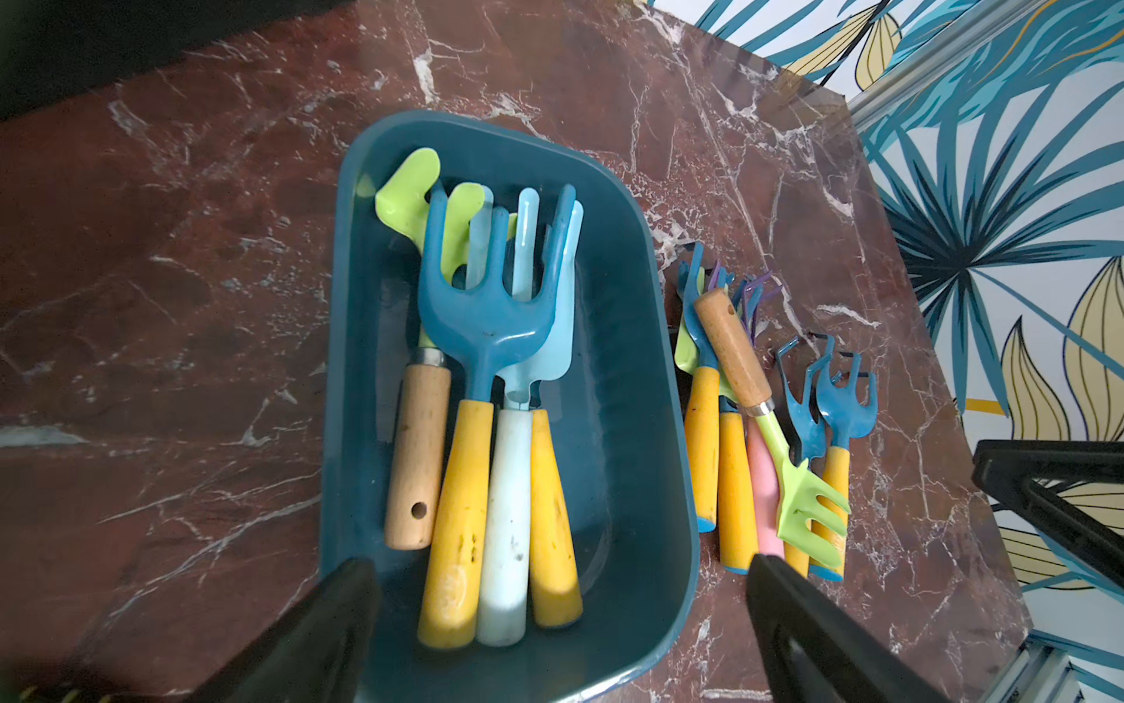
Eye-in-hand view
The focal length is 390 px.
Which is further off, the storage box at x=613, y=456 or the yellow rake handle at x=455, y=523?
It's the storage box.

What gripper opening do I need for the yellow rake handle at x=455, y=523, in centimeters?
Somewhere near 2.2 cm.

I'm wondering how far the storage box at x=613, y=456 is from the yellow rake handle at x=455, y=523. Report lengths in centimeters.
Approximately 11.0 cm.

